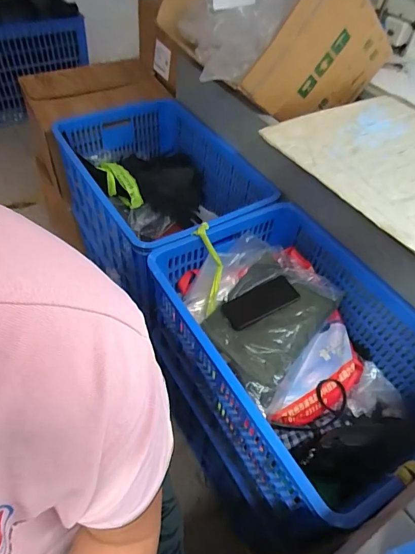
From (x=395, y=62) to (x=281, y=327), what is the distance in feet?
3.321

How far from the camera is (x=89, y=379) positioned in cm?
17.0

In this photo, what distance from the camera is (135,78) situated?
129.9 centimetres

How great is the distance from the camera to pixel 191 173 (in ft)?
4.108

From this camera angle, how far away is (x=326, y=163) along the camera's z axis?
84.8 cm

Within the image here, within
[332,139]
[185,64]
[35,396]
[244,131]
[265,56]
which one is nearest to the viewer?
[35,396]

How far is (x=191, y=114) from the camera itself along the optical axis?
118.0 centimetres

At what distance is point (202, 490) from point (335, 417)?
1.540ft

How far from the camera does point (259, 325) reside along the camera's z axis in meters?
0.861

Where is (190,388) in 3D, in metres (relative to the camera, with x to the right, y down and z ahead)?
(-0.040, 0.256, 0.905)

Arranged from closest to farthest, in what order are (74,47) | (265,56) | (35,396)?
1. (35,396)
2. (265,56)
3. (74,47)

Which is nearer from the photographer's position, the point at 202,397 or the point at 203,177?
the point at 202,397

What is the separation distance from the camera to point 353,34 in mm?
925

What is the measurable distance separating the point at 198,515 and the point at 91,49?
2.223m

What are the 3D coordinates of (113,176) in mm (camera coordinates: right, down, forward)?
(-286, -308, 1207)

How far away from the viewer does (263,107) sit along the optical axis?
930 millimetres

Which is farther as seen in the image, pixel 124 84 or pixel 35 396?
pixel 124 84

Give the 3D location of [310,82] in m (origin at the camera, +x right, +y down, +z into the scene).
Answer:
(0.249, -0.470, 0.955)

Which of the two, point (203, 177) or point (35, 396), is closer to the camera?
point (35, 396)

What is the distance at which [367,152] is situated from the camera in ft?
2.900

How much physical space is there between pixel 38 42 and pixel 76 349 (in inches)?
84.34

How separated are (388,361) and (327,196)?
38.8 centimetres

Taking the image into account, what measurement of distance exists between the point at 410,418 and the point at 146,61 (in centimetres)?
133.6
